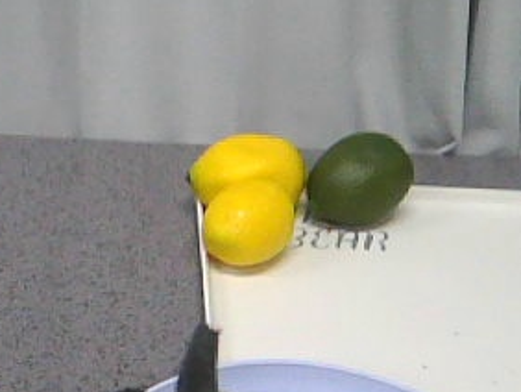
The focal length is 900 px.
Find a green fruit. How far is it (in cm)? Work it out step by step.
Pixel: (357, 182)
Edges: (309, 179), (412, 179)
Apparent span = 412 - 309 = 103 px
Physical span ~ 7.5 cm
Distance from the camera = focal length * physical span / apparent span = 900 * 7.5 / 103 = 65.5 cm
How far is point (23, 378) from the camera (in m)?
0.516
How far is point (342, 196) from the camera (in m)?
0.660
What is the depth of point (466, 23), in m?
0.750
